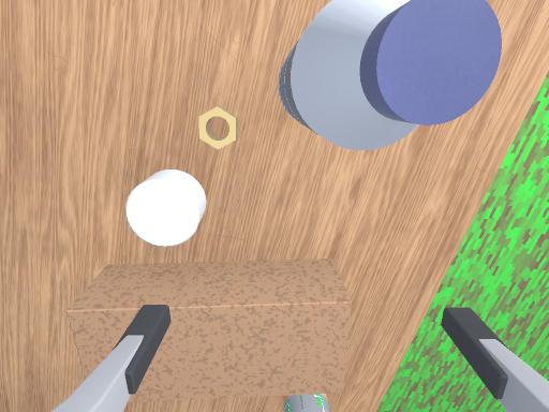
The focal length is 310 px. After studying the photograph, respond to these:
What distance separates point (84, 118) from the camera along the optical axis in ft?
0.728

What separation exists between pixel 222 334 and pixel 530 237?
1.209m

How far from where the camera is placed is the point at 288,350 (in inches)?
8.84

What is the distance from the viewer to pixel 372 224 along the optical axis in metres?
0.261

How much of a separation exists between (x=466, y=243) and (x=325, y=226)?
38.52 inches

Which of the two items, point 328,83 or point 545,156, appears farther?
point 545,156

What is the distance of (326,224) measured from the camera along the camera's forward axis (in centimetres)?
25.9

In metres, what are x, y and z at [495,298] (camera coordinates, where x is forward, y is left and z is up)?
(1.108, -0.801, -0.335)

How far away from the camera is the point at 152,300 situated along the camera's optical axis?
0.214 metres

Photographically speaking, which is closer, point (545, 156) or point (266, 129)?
point (266, 129)

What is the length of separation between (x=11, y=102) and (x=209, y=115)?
14.1 cm

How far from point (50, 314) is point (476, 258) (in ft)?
3.874

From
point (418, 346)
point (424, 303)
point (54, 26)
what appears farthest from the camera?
point (418, 346)

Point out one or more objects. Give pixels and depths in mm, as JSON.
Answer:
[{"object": "bottle", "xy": [398, 68], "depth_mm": 73}, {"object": "nut", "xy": [207, 133], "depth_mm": 217}, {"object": "box", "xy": [223, 326], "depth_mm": 215}, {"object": "cylinder", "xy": [166, 208], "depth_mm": 213}]

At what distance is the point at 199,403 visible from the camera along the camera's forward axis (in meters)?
0.322

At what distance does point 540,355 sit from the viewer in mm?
1212

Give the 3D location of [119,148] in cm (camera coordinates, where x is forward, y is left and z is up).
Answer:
(23.0, 11.6, 4.3)

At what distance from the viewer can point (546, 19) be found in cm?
21.4
